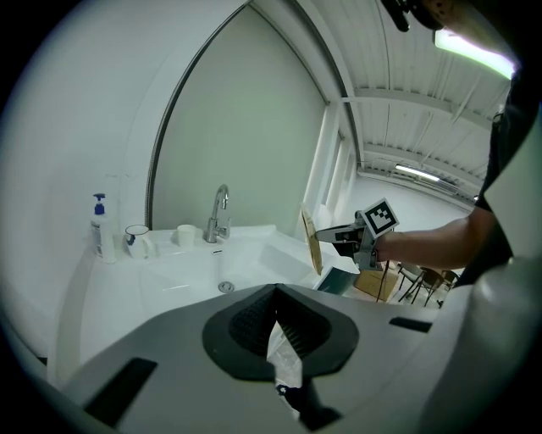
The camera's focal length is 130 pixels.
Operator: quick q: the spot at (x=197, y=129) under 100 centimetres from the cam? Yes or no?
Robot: yes
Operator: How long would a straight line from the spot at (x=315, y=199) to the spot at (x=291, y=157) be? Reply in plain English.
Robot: It comes to 66 centimetres.
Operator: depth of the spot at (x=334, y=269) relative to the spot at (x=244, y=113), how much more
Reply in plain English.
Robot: 15 centimetres behind.
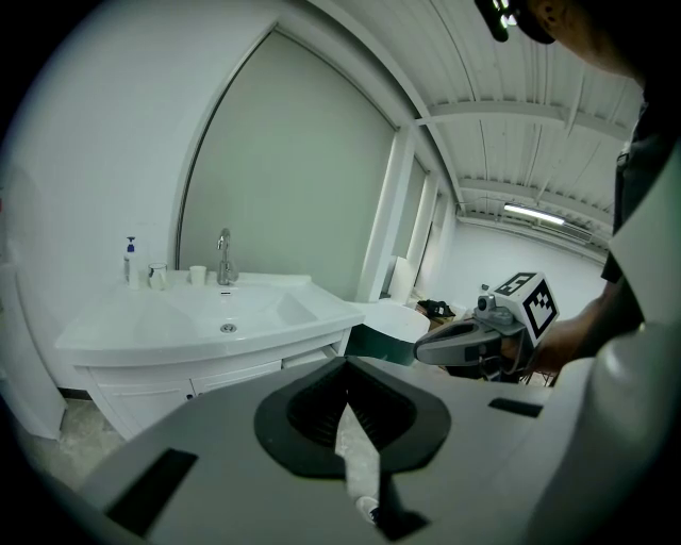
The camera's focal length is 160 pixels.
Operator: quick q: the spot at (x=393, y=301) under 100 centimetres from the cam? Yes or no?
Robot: no
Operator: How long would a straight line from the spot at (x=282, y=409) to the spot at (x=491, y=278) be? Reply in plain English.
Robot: It comes to 489 centimetres.
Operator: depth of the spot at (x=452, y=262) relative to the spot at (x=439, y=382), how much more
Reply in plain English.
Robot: 369 centimetres behind.
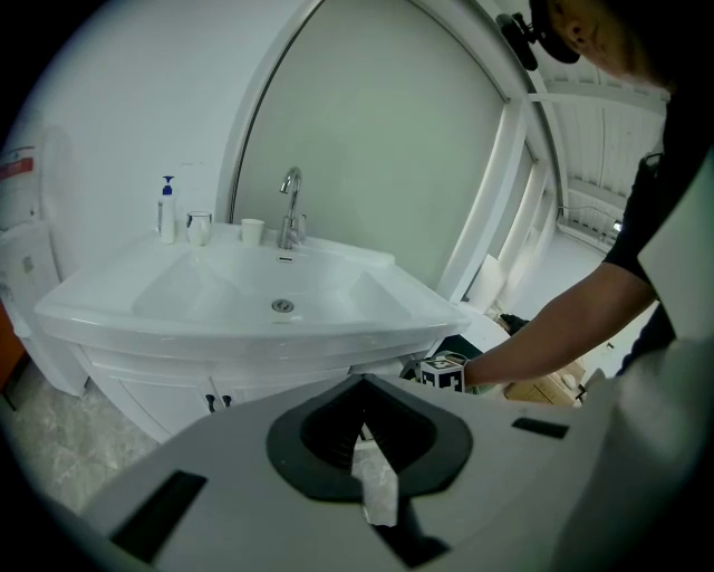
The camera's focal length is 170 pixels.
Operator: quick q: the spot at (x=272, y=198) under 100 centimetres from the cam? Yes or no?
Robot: yes
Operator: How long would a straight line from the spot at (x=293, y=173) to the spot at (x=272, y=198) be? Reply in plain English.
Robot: It comes to 35 centimetres.
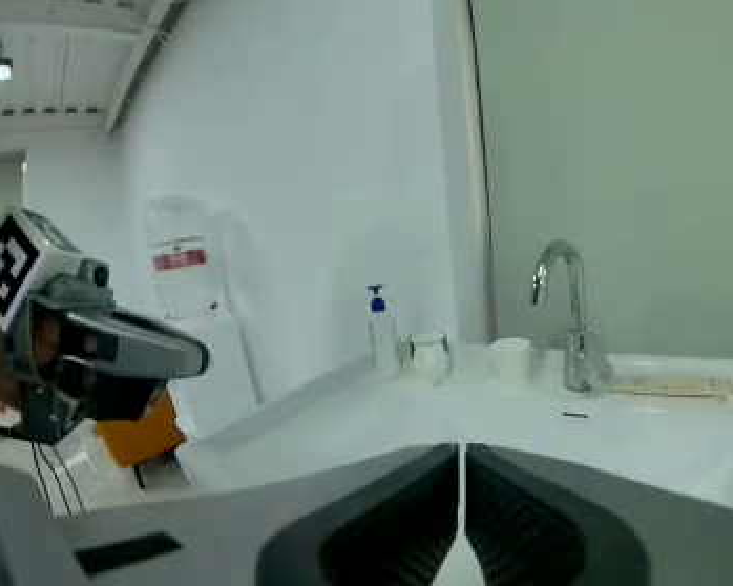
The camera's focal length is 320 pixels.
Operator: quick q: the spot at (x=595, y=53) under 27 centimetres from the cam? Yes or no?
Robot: no
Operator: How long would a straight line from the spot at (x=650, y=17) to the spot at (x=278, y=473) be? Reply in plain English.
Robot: It comes to 110 centimetres.
